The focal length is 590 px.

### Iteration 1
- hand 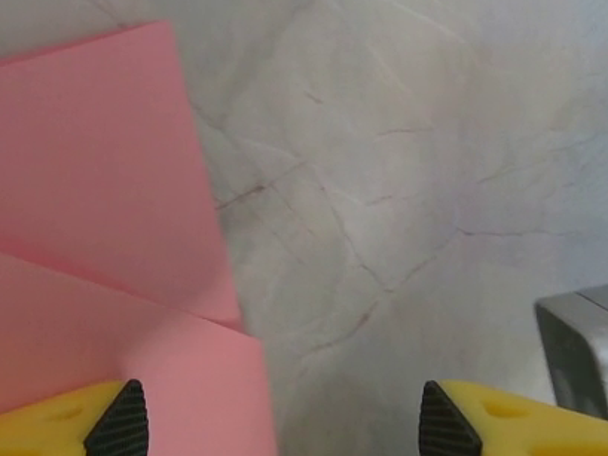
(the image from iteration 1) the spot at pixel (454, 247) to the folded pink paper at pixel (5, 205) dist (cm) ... 13.3

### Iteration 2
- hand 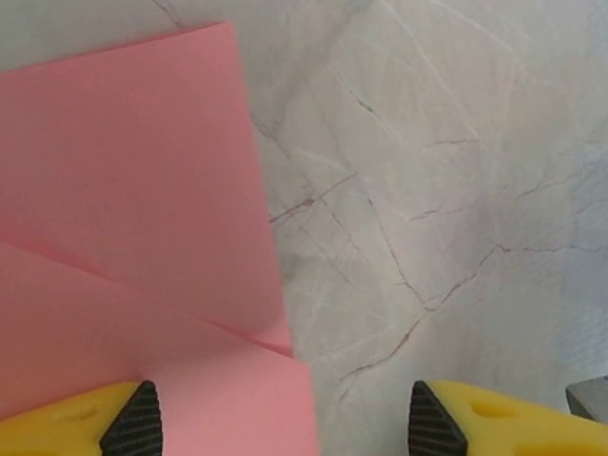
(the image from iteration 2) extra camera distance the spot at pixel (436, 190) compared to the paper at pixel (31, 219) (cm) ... 6.9
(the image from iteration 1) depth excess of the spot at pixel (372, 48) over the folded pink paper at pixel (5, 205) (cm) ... 5.1
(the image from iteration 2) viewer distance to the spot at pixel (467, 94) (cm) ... 14.4
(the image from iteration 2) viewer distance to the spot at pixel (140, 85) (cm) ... 8.2
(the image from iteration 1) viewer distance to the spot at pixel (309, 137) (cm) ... 12.7
